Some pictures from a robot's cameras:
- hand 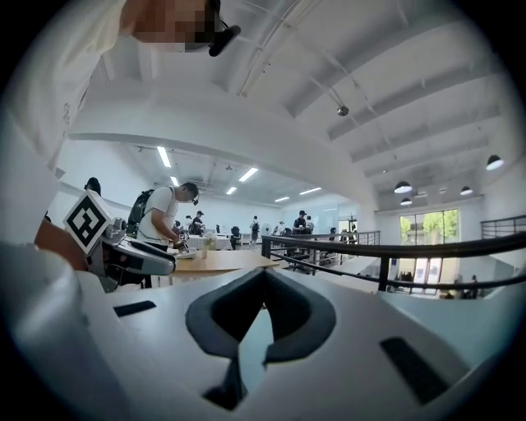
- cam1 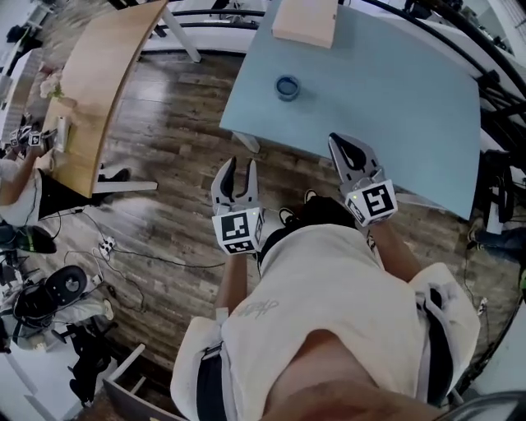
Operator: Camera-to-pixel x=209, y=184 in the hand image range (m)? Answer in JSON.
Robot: {"result_m": 5.18}
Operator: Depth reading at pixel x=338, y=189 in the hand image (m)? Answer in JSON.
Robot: {"result_m": 3.10}
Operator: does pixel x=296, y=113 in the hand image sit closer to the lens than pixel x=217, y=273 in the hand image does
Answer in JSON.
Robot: {"result": false}
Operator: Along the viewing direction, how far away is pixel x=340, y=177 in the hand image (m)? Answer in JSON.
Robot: {"result_m": 3.26}
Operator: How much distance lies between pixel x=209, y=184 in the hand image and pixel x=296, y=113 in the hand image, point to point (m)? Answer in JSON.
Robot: {"result_m": 4.39}
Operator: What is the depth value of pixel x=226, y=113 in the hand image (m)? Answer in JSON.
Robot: {"result_m": 1.65}
